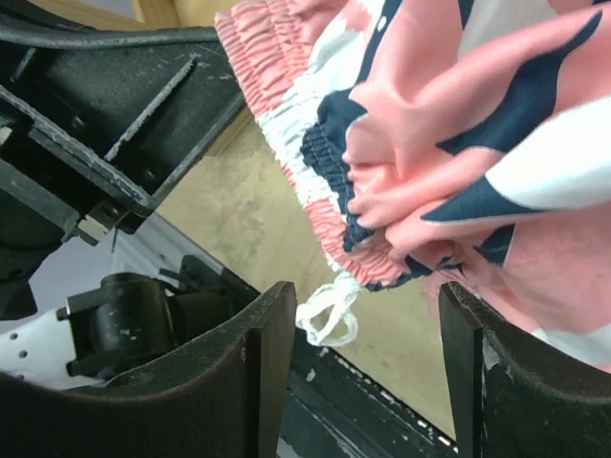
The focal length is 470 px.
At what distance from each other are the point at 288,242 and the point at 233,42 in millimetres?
299

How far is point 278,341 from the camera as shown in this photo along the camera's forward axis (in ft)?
0.400

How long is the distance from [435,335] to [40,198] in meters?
0.259

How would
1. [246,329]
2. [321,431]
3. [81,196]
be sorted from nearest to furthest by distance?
[246,329] < [81,196] < [321,431]

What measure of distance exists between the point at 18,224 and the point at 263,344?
0.143m

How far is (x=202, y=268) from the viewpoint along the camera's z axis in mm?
554

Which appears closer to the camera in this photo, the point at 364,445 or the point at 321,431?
the point at 364,445

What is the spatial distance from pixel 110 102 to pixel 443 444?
300 millimetres

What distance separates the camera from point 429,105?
4.91 inches

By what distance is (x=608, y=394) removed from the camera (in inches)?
2.25

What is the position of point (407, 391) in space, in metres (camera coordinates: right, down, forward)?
(0.079, 0.125, 0.353)

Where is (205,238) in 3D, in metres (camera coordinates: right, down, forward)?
(-0.112, 0.011, 0.560)

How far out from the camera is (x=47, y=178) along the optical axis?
19.0cm

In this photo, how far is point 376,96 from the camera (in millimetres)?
131

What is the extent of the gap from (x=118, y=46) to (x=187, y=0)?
45.8cm

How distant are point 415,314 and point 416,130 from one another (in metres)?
0.242

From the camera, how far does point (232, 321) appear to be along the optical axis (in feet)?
0.356

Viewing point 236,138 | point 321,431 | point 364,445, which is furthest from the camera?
point 236,138

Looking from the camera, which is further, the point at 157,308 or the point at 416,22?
the point at 157,308

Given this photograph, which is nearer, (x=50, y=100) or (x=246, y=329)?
(x=246, y=329)

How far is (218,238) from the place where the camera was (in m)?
0.541

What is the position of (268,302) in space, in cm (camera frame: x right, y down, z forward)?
(-0.9, 1.9, 12.4)

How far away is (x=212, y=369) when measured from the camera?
0.269 feet
